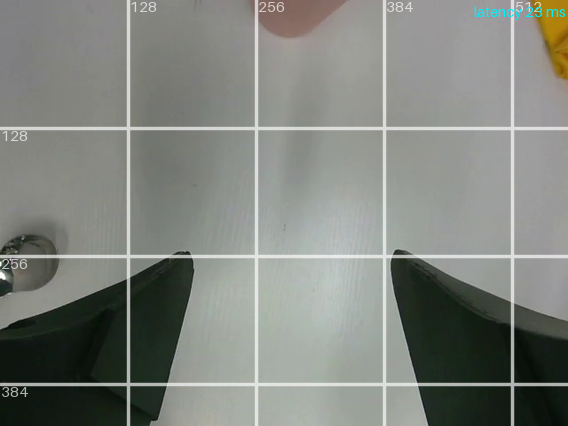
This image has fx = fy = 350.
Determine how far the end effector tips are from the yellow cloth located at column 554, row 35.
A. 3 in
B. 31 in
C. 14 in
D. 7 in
C
